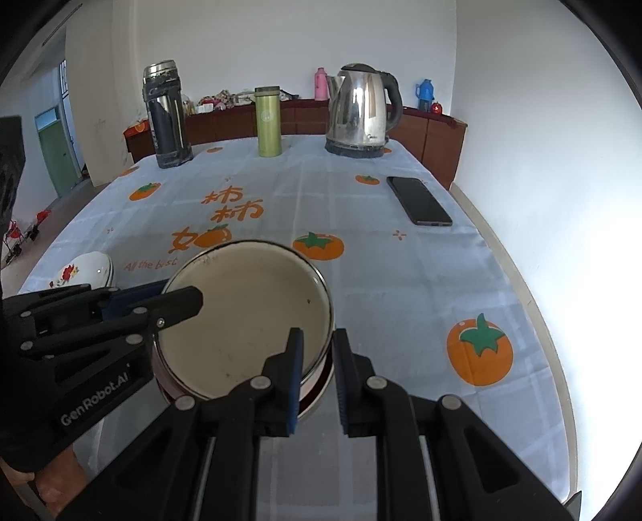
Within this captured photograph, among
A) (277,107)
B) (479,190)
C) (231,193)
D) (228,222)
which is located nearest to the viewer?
(228,222)

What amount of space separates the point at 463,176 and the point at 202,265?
2.521m

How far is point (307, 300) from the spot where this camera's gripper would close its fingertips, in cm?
2.8

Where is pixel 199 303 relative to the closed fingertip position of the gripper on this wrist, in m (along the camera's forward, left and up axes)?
(0.007, 0.070, 0.019)

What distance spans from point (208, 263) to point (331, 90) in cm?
55.6

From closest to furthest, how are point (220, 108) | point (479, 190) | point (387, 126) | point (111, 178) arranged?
1. point (387, 126)
2. point (479, 190)
3. point (220, 108)
4. point (111, 178)

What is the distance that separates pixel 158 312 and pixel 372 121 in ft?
1.971

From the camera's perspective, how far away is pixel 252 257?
0.531 feet

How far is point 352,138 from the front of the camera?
531mm

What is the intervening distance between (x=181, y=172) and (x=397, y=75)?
244.6 centimetres

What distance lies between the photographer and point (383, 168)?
0.505 m

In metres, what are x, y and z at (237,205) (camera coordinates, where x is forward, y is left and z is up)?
(0.382, 0.126, 0.114)

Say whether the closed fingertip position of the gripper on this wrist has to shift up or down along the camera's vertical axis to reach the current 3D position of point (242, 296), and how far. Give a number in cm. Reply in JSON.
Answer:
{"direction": "up", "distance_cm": 2.1}

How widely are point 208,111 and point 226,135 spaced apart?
0.385 meters

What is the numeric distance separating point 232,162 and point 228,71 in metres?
2.314

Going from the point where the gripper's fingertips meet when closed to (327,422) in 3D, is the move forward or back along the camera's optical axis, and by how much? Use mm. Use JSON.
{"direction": "forward", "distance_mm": 33}

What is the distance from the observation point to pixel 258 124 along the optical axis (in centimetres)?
50.5

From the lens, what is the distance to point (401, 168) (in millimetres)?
512

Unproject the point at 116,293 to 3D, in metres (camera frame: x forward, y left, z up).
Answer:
(0.107, 0.112, -0.011)

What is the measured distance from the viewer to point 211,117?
6.019ft

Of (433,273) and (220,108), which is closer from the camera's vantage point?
(433,273)

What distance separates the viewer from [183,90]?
188.2 centimetres

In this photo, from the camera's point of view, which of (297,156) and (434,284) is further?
(297,156)

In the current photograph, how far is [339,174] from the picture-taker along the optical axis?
18.43 inches

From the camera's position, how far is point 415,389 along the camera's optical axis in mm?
177

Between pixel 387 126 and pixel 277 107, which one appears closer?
pixel 277 107

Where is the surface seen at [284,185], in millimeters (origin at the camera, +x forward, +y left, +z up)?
(431, 54, 165)
